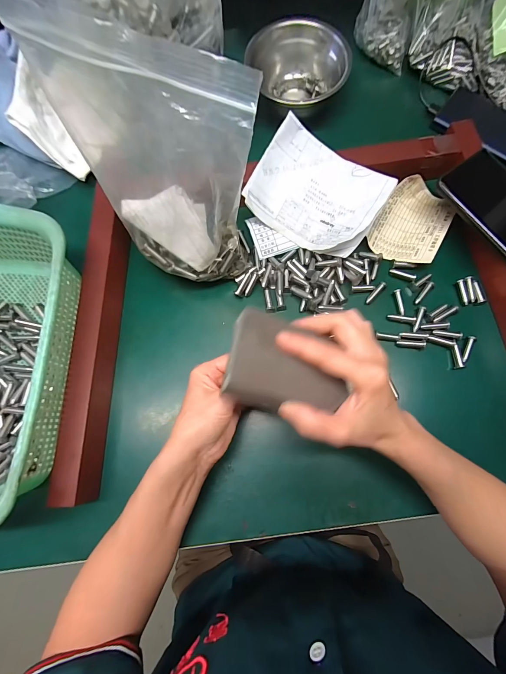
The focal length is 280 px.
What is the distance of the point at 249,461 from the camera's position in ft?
0.967

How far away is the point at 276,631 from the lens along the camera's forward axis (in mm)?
169

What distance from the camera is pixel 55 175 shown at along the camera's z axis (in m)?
0.433

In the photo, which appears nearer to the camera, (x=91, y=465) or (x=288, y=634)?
(x=288, y=634)

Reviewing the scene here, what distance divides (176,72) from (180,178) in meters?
0.059

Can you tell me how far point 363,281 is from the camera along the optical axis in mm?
340

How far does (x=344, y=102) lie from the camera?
1.583 feet

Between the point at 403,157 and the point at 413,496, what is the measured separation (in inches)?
15.09

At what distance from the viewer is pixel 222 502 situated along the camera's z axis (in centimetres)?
27.6

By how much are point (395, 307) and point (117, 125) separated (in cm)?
30.4

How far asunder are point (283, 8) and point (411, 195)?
0.385 m

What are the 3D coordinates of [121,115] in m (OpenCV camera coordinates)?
(-0.085, -0.144, 0.217)

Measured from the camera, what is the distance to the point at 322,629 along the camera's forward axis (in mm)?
163

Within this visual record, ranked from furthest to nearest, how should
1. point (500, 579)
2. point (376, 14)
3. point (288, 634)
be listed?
point (376, 14)
point (500, 579)
point (288, 634)

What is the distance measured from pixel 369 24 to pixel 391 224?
27.2cm

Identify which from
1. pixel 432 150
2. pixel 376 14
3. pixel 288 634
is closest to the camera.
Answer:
pixel 288 634

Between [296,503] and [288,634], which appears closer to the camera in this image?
[288,634]

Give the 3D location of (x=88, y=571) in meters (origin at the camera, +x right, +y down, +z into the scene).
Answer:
(-0.140, 0.205, 0.234)

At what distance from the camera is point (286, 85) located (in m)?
0.437

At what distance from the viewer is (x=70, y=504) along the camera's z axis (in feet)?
0.846

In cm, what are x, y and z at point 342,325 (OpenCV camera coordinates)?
(7.3, -0.7, 21.9)

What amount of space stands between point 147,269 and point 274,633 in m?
0.377

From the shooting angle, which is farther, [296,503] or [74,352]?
[74,352]
